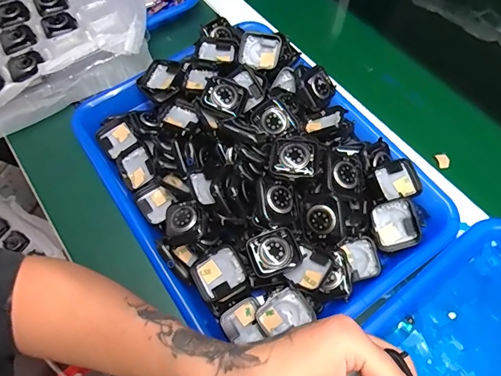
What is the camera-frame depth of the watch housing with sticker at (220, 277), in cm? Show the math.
Edge pixels: (205, 256), (237, 301)
Physical size across the line of sight: about 4.7 cm
Size in pixels = sqrt((237 - 205)^2 + (301 - 256)^2) = 55 px
Focal length: about 380 px
Depth = focal length * physical size / size in pixels = 380 * 4.7 / 55 = 32.5 cm
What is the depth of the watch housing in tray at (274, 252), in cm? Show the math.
Edge pixels: (251, 264), (298, 245)
Physical size across the line of sight: about 4.2 cm
Size in pixels = sqrt((298 - 251)^2 + (264 - 245)^2) = 51 px
Depth = focal length * physical size / size in pixels = 380 * 4.2 / 51 = 31.3 cm
